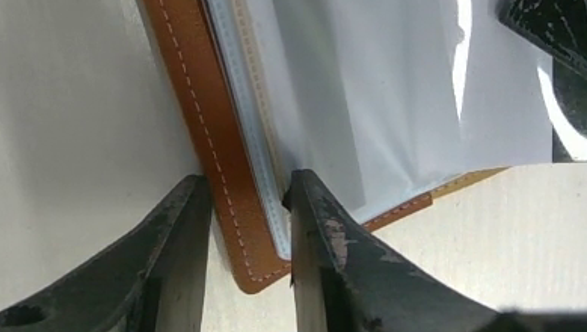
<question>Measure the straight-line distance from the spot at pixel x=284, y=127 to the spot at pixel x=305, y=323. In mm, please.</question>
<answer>46</answer>
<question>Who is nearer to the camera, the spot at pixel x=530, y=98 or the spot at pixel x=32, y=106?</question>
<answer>spot at pixel x=32, y=106</answer>
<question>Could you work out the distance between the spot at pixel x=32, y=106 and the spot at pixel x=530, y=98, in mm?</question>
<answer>113</answer>
